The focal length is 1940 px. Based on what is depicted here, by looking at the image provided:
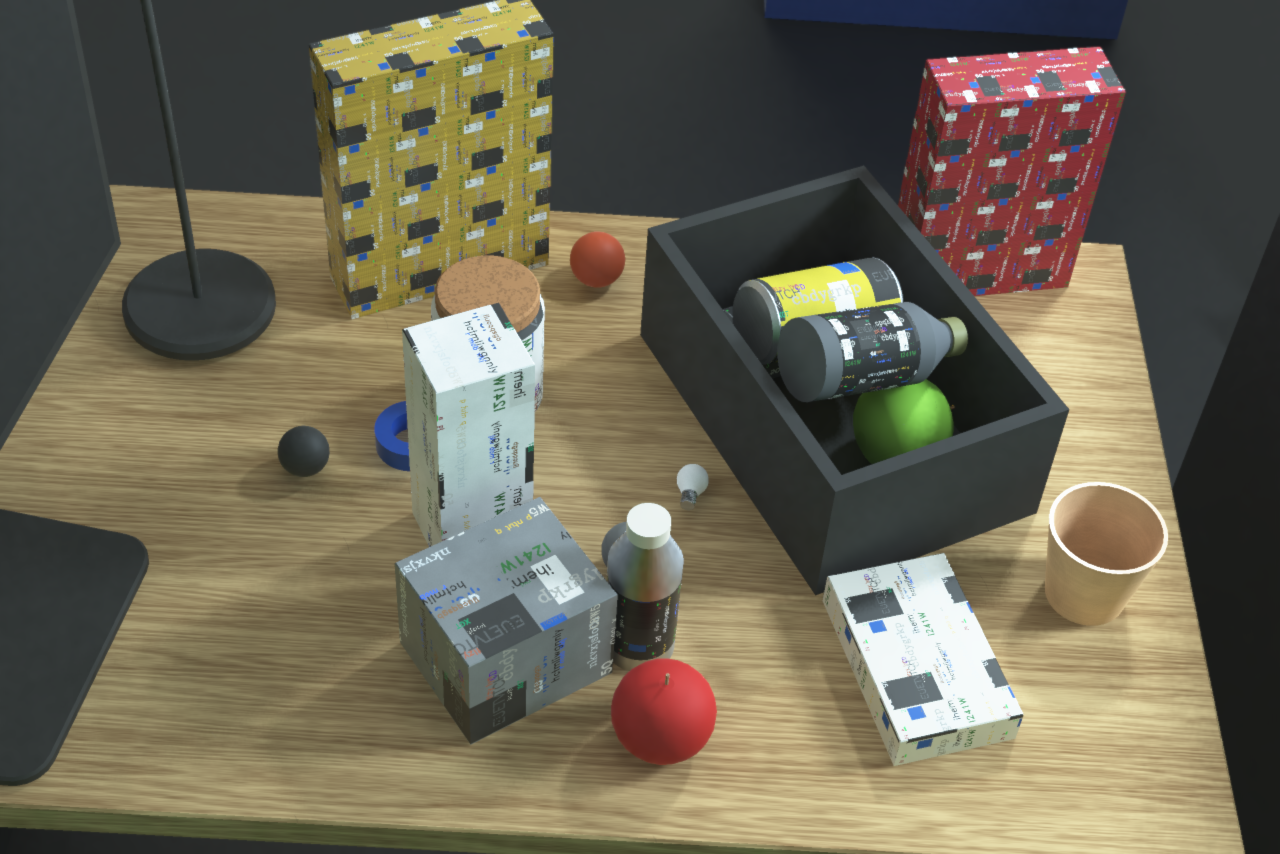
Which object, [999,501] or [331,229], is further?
[331,229]

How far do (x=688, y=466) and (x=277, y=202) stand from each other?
1.569 ft

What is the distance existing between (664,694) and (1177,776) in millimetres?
371

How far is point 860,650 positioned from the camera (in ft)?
4.532

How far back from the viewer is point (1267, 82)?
3196mm

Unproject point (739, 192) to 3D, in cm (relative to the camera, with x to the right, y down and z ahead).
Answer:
(15.1, -35.6, 294.2)

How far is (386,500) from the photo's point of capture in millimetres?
1493

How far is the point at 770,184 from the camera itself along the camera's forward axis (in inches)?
116.47

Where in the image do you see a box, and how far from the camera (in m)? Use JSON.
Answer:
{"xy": [1010, 163], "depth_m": 1.570}

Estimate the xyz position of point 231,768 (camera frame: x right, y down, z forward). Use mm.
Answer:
(-280, 234, 1326)

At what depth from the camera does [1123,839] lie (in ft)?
4.342

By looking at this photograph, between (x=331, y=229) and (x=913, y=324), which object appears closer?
(x=913, y=324)

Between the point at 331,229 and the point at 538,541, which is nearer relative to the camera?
the point at 538,541

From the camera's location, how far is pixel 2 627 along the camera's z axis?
138.3cm

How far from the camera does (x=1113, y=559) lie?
57.77 inches

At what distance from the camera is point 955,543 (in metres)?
1.492

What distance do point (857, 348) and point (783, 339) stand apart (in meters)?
0.061

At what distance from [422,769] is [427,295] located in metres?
0.466
